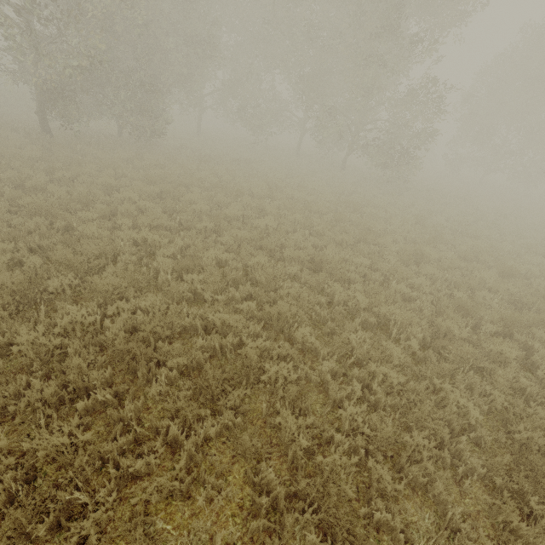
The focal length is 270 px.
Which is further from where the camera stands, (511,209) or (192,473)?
(511,209)

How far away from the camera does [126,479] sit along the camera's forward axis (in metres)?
3.13

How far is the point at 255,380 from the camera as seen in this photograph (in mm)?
4598

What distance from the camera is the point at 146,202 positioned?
9.20 m

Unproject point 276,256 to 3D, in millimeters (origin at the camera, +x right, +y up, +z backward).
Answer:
(114, 471, -8141)

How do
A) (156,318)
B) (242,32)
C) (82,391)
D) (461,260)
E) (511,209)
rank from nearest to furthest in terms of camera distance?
(82,391) < (156,318) < (461,260) < (511,209) < (242,32)

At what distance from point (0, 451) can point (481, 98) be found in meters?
34.1

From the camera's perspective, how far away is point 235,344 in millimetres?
4945

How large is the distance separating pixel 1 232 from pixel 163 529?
26.5 ft

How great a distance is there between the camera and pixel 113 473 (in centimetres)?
304

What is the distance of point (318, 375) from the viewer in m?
4.73

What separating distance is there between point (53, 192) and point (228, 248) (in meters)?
6.58

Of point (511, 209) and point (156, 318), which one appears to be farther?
point (511, 209)

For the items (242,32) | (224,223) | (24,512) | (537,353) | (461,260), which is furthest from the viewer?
(242,32)

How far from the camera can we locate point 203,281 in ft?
21.3

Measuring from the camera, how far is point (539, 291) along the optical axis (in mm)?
8211

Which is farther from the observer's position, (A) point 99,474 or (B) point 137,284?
(B) point 137,284

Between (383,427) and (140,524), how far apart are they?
3063mm

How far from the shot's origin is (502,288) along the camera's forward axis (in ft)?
25.6

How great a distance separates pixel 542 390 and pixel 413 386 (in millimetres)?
2556

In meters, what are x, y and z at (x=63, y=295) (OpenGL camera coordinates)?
(-4.17, -0.45, -5.44)

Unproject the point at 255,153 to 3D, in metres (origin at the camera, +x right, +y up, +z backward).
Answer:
(-1.34, 9.60, -22.03)

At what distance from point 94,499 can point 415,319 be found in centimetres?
595
